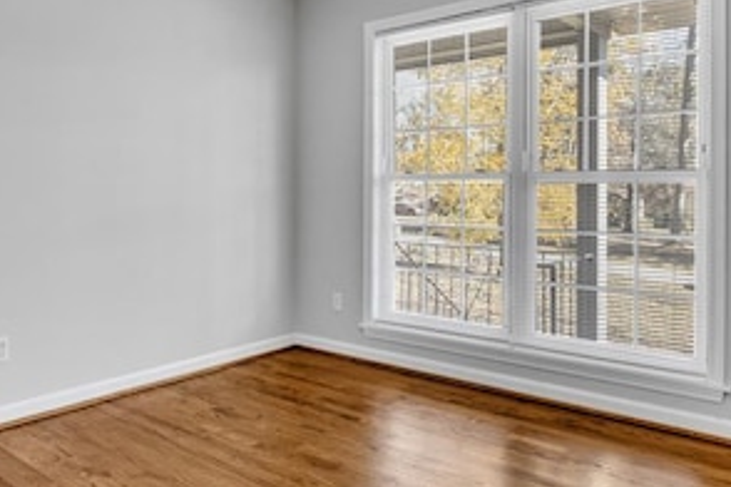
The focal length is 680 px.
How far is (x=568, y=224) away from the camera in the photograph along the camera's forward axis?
3.75 m

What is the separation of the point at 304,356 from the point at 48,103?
7.60ft

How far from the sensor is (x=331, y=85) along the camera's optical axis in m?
4.63

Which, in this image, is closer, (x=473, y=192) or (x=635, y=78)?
(x=635, y=78)

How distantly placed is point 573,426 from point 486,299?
3.12 ft

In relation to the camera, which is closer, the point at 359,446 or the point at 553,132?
the point at 359,446

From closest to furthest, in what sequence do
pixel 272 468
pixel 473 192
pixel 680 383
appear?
1. pixel 272 468
2. pixel 680 383
3. pixel 473 192

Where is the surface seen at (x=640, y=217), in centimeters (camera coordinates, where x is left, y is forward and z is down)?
(-135, 351, -14)

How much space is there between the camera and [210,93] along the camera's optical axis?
13.6 ft

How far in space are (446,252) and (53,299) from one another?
7.47ft

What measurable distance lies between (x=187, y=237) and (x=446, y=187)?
1.62 m

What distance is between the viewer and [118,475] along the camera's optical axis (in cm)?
272

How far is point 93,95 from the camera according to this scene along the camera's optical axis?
11.4 feet

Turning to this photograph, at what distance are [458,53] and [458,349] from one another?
1.77 meters

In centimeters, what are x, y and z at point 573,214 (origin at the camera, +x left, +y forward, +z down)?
(-109, 373, -17)

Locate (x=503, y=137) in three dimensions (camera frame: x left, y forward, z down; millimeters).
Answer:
(-776, 3952, -618)

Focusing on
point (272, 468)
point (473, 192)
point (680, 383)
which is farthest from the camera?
point (473, 192)

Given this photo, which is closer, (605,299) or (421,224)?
(605,299)

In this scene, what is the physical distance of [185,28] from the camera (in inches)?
156

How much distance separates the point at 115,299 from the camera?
3.69 meters

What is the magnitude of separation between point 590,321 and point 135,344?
2.47 meters

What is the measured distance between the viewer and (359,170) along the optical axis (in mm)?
4542

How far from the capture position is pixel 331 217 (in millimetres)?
4685
